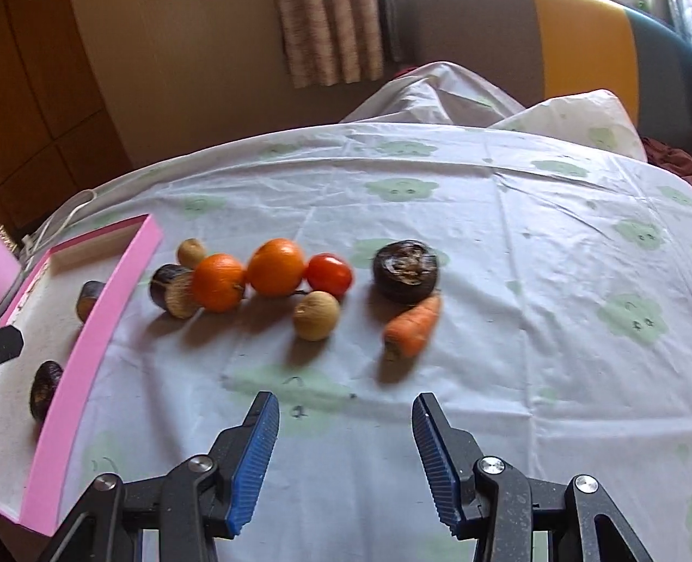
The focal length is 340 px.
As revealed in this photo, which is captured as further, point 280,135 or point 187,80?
point 187,80

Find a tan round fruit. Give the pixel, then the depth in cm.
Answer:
(316, 316), 17.9 cm

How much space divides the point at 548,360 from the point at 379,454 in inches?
4.09

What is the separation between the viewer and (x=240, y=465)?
2.81 inches

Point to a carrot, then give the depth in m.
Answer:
(412, 332), 0.164 m

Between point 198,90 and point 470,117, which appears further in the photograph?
point 198,90

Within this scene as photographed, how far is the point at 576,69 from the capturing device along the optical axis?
2.235 feet

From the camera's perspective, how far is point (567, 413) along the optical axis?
0.430 ft

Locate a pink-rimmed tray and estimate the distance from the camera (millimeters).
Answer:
(91, 346), 187 millimeters

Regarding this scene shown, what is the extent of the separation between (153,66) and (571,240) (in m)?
1.662

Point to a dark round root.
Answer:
(45,388)

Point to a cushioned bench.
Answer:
(554, 36)

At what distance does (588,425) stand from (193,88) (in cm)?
159.9

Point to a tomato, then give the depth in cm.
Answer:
[329, 275], 20.3 cm

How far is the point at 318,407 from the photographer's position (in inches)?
6.21

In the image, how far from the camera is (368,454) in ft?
0.447

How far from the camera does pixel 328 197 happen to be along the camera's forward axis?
30.6 cm

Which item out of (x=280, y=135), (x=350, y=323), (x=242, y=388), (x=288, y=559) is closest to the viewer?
(x=288, y=559)

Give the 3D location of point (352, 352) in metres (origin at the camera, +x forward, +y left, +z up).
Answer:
(0.181, -0.004, -0.039)

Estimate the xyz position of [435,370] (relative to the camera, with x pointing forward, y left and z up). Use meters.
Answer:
(0.164, -0.047, -0.046)

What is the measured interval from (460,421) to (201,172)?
0.427 metres

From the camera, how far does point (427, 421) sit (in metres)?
0.094

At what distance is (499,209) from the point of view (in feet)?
0.853
